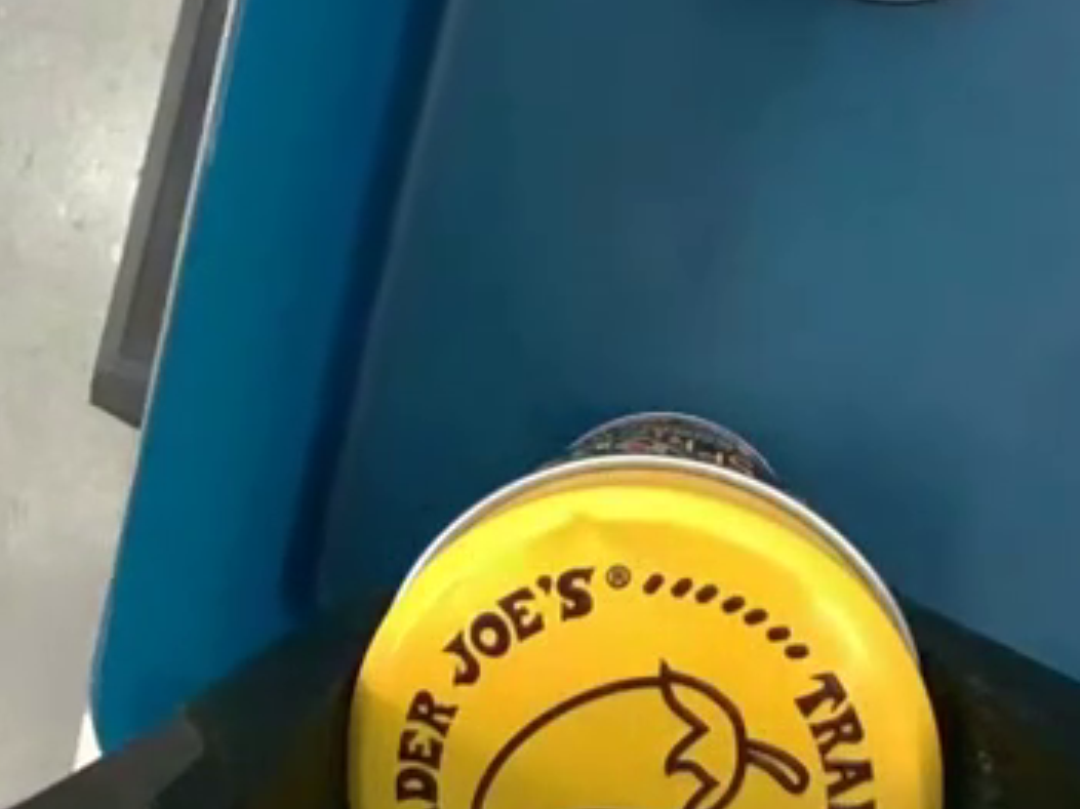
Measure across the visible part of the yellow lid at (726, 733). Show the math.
True size ≈ 4.6 cm
Opposite edges: (352, 733), (933, 733)
Apparent size = 933 - 352 = 581 px
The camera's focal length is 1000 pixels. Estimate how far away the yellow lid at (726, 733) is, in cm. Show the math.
Distance from the camera = focal length * true size / apparent size = 1000 * 4.6 / 581 = 7.9 cm
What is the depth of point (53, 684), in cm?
115.0
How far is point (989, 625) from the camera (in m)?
0.189
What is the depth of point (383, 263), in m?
0.198
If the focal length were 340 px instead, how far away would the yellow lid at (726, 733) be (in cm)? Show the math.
Distance from the camera = focal length * true size / apparent size = 340 * 4.6 / 581 = 2.7 cm
